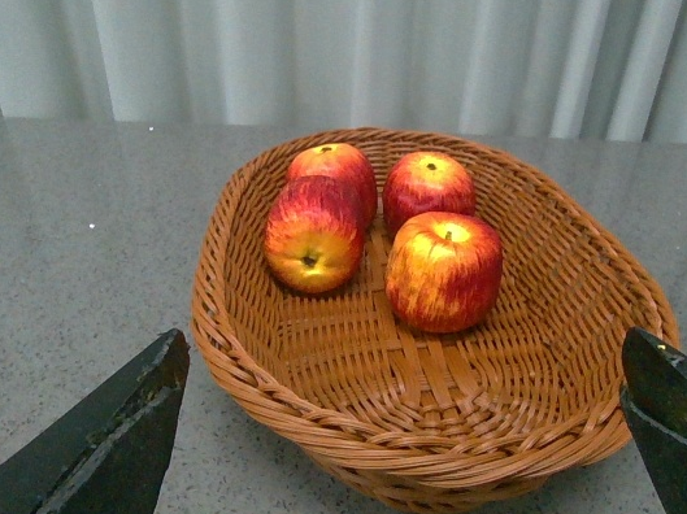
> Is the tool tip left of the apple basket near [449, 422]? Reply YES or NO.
YES.
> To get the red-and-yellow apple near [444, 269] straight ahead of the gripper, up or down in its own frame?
down
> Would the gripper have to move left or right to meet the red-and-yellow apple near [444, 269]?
right
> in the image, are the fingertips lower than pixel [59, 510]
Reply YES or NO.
NO.
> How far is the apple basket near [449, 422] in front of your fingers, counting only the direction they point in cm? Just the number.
9.6
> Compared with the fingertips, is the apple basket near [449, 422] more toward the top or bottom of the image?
Bottom.
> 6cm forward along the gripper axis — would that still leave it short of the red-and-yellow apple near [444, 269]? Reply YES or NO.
YES.
